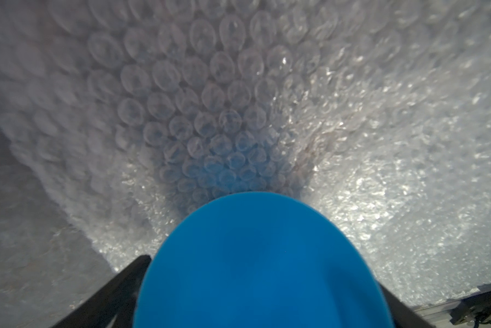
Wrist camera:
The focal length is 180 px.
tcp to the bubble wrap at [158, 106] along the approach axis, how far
0.015 m

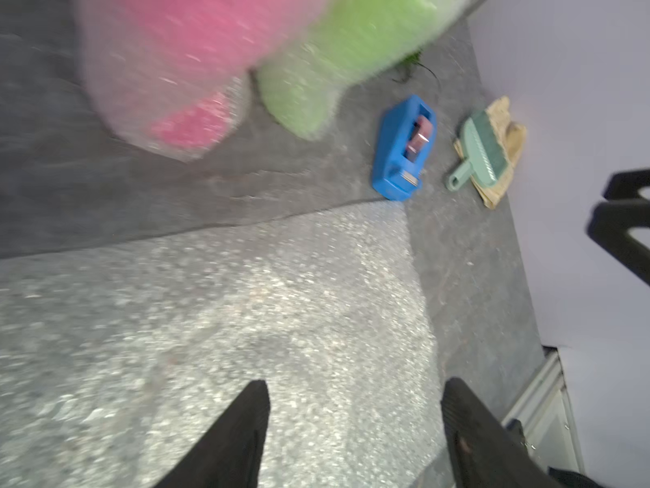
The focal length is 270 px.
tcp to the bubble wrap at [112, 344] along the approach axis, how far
0.076 m

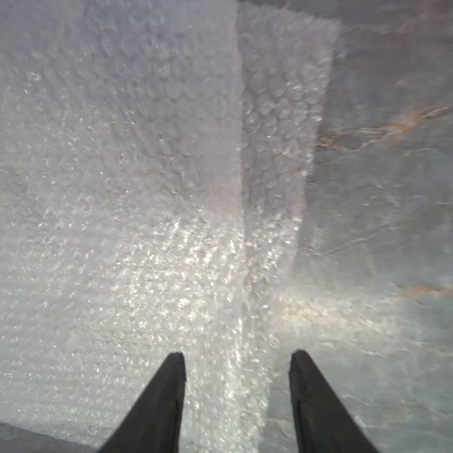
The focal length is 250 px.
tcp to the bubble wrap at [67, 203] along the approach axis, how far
0.091 m

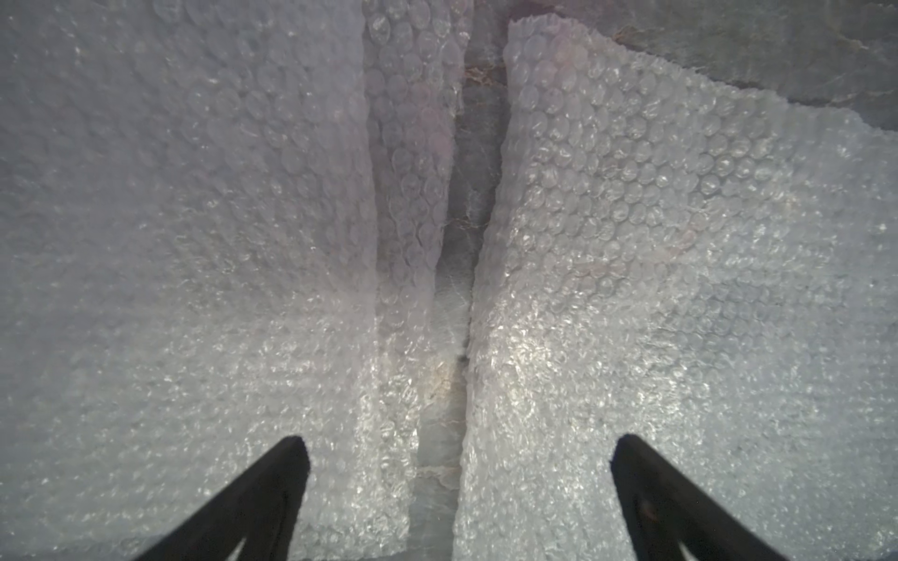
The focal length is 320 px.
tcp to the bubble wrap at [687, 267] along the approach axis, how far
0.100 m

